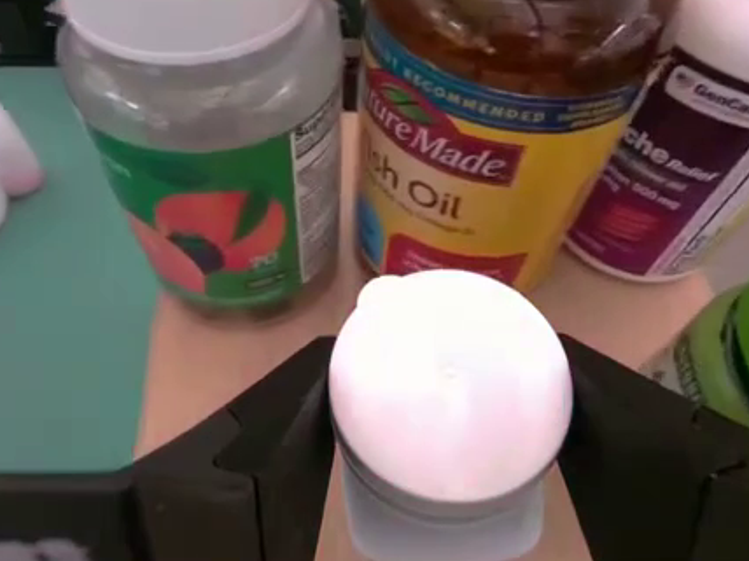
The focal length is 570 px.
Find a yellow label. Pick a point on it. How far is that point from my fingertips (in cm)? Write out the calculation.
Where the fingertips would meet: pixel (436, 355), depth ≈ 10.9 cm
Yellow label: pixel (511, 100), depth ≈ 11.5 cm
Ahead = object depth − fingertip depth = 11.5 − 10.9 = 0.6 cm
Right of the fingertips ≈ 1.6 cm
Down from the fingertips ≈ -5.1 cm
Straight-line distance = √(ahead² + right² + down²) = √(0.6² + 1.6² + (-5.1)²) = 5.4 cm
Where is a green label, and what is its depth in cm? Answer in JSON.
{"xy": [219, 214], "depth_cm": 13.3}
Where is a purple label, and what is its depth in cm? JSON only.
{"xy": [739, 100], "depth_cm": 13.6}
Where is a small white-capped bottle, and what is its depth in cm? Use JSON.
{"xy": [450, 388], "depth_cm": 8.6}
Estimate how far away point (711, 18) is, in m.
0.127
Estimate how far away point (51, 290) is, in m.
0.344
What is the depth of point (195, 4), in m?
0.099
